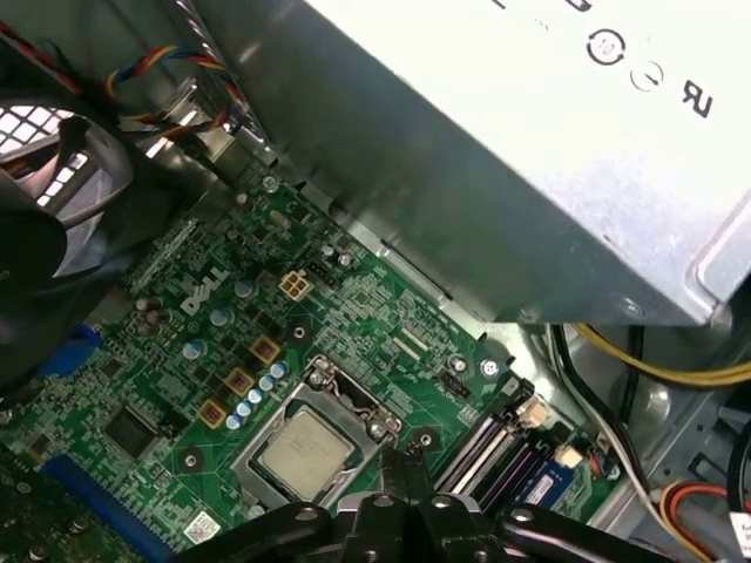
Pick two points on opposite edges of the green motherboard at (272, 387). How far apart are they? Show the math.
Actual size ~ 15.8 cm
Opposite edges: (154, 533), (378, 259)
Apparent size = sqrt((378 - 154)**2 + (533 - 259)**2) = 354 px
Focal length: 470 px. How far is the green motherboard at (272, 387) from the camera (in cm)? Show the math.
Distance from the camera = focal length * actual size / apparent size = 470 * 15.8 / 354 = 21.0 cm
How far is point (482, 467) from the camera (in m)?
0.204
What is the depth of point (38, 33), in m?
0.118
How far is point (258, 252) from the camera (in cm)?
21.4
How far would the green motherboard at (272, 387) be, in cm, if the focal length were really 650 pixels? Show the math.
Distance from the camera = focal length * actual size / apparent size = 650 * 15.8 / 354 = 29.0 cm
